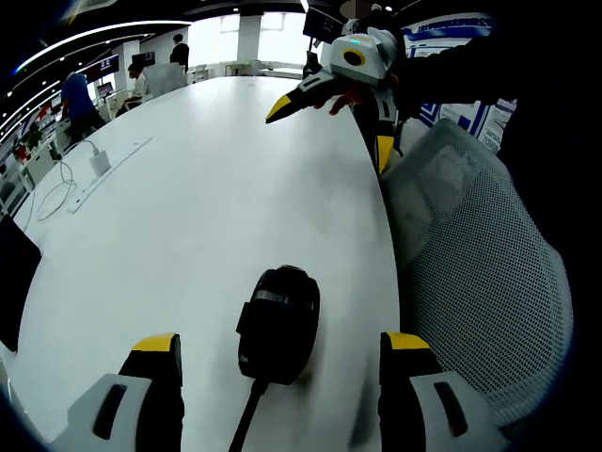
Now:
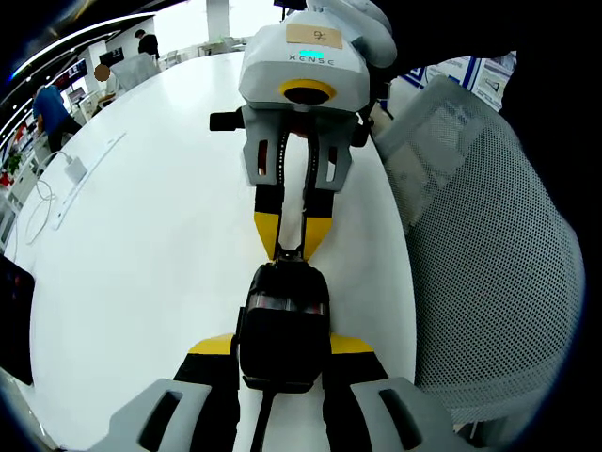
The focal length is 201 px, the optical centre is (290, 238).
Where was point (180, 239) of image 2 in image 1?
[196, 247]
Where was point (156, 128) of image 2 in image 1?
[180, 139]
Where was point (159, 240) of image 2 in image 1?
[176, 244]
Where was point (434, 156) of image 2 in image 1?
[436, 194]
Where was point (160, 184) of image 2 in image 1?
[181, 193]
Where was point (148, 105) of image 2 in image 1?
[173, 115]
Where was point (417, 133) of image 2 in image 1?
[423, 171]
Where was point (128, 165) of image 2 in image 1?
[150, 169]
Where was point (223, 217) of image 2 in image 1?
[239, 232]
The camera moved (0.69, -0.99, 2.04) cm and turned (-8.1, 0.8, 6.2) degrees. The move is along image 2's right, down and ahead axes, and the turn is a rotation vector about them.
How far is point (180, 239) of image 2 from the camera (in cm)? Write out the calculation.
In image 1: (196, 247)
Lens distortion: too large to triangulate
Depth ≈ 19.6 cm
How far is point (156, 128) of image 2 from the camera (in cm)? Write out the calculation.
In image 1: (180, 139)
Lens distortion: too large to triangulate
Depth ≈ 32.7 cm
